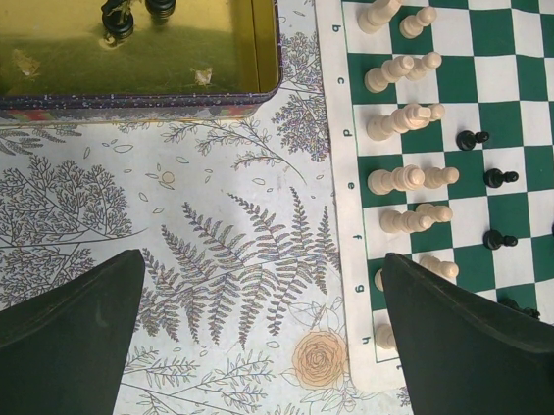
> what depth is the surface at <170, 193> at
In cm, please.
26 centimetres
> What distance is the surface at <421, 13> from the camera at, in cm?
29 centimetres
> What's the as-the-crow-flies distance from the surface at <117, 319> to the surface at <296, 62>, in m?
0.22 metres
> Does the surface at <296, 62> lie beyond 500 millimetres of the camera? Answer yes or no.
no
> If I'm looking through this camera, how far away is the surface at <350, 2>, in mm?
301 millimetres
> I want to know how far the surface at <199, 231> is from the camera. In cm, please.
27 centimetres
